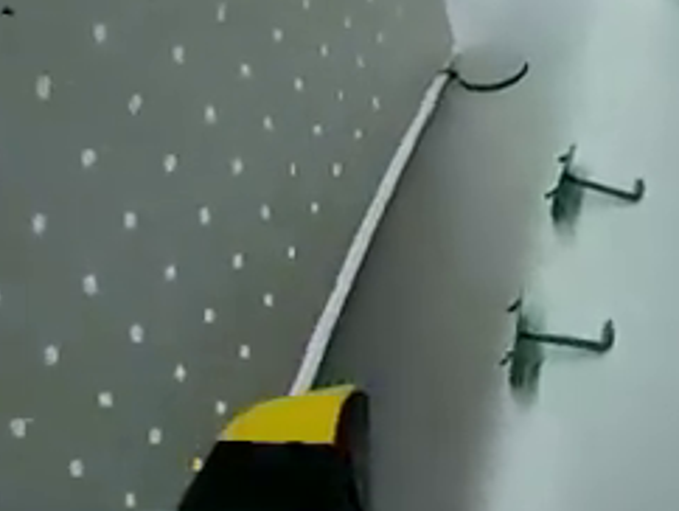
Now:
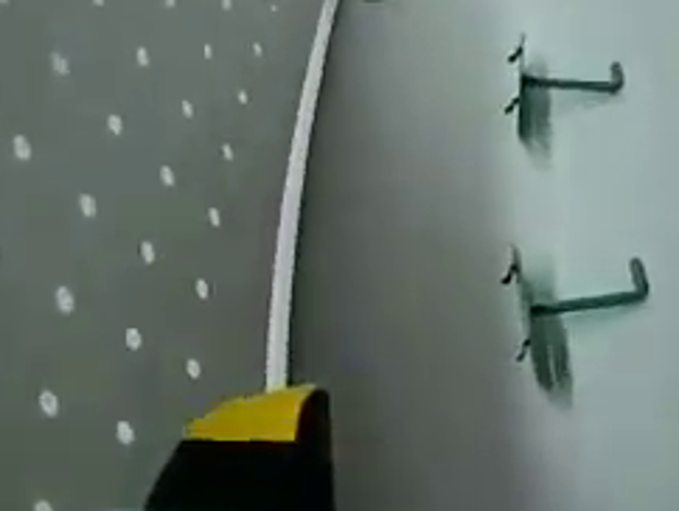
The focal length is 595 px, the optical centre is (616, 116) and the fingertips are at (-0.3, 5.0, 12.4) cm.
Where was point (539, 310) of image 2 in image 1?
[526, 336]
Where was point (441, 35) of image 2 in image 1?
[518, 130]
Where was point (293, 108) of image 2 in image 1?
[386, 158]
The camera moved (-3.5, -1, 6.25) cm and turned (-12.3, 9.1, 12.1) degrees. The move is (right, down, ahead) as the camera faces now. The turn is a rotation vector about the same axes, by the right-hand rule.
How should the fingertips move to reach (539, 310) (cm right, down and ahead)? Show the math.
In image 1: (526, 336)
Lens distortion: too large to triangulate
Depth by eye ~ 17.8 cm
Right of the camera ~ -2.4 cm
Down from the camera ~ 6.1 cm
Offset = (right, down, depth) - fingertips = (-2.4, 6.1, 17.8) - (-0.3, 5.0, 12.4) = (-2.1, 1.1, 5.4) cm
Between the fingers? no
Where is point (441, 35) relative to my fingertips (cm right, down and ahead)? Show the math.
In image 1: (518, 130)
Lens distortion: too large to triangulate
Depth by eye ~ 27.1 cm
Right of the camera ~ -8.3 cm
Down from the camera ~ -3.9 cm
Offset = (right, down, depth) - fingertips = (-8.3, -3.9, 27.1) - (-0.3, 5.0, 12.4) = (-8.0, -8.9, 14.7) cm
Between the fingers? no
